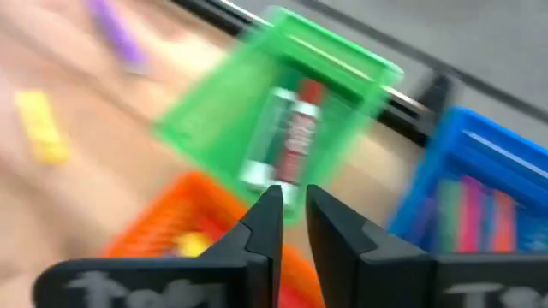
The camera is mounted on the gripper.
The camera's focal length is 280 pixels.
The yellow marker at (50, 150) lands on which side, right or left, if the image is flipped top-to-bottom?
left
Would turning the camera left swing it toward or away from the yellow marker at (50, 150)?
toward
